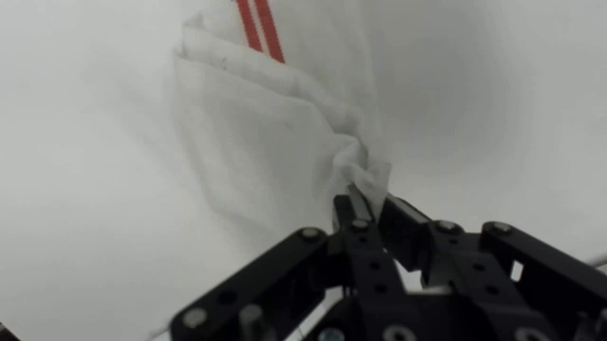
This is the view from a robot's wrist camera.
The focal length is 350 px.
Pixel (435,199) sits 0.341 m from the camera.
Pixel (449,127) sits 0.310 m from the camera.
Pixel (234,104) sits 0.287 m from the camera.
